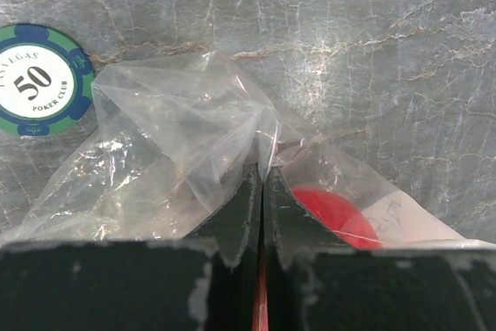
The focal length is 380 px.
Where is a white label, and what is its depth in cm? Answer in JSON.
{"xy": [31, 76], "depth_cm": 13.2}
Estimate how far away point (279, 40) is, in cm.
17.2
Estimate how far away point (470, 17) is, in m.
0.219
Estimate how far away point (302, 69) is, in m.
0.182
